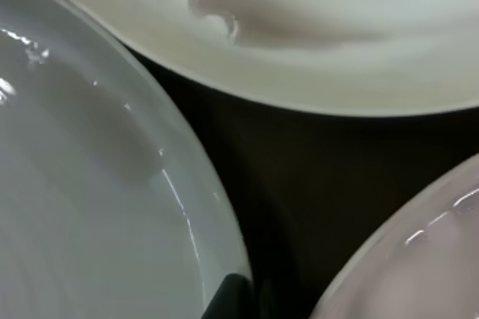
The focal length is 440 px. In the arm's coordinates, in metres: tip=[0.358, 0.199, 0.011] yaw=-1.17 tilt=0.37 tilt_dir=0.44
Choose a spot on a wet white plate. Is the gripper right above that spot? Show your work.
Wet white plate: at (372, 3)
Going straight down, the gripper lands at: (253, 266)
Gap right in the image ≈ 0.027 m
Gap up in the image ≈ 0.064 m
Image right, in the arm's axes = (cos(yaw), sin(yaw)) = (cos(-1.17), sin(-1.17)) = (0.390, -0.921)
Image up, in the arm's axes = (-sin(yaw), cos(yaw)) = (0.921, 0.390)
Move = gap right · image right + gap up · image up = 0.027 · (0.390, -0.921) + 0.064 · (0.921, 0.390) = (0.069, 0.000) m
Target = tip + move = (0.358, 0.199) + (0.069, 0.000) = (0.427, 0.199) m
Length of the move = √(0.069² + 0.000²) = 0.069 m
Lined up (within 0.02 m)? 0.069 ≥ 0.02, so no
